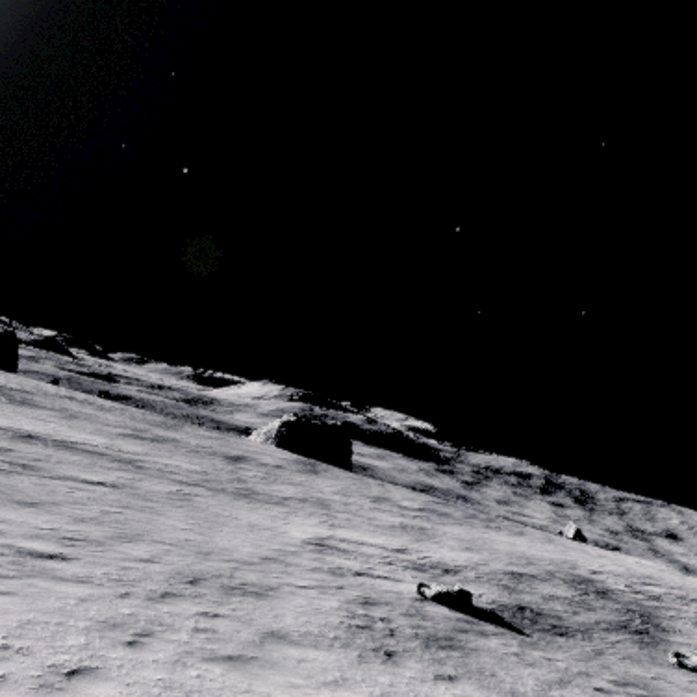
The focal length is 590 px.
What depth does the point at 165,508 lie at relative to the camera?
19226 mm

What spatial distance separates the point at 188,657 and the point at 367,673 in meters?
2.92

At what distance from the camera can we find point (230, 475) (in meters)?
34.5

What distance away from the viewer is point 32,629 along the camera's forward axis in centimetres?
720

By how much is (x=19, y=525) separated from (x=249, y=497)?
15.6 meters

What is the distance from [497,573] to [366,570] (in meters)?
9.21

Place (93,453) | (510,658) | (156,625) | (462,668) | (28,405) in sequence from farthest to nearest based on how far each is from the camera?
(28,405), (93,453), (510,658), (462,668), (156,625)

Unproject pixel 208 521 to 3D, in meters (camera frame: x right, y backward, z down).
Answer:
(-4.68, -19.08, 5.82)

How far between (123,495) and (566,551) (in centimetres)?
3141

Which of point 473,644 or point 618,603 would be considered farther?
point 618,603

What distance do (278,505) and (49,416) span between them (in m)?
21.0

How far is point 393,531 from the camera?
2983 cm

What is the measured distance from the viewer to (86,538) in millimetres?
12807

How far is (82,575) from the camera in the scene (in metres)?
10.1

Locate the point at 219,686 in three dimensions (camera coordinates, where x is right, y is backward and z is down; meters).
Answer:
(-1.60, -7.03, 4.18)

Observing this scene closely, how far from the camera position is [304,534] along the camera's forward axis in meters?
21.8

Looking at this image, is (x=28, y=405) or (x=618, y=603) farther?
(x=28, y=405)

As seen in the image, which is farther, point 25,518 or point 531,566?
point 531,566

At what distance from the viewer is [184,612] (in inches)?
378

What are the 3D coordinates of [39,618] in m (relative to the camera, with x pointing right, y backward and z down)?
(-4.20, -7.64, 3.69)

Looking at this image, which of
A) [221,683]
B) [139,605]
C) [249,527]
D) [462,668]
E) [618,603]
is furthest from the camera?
[618,603]

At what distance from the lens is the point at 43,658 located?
6443 mm

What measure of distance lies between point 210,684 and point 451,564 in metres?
18.9
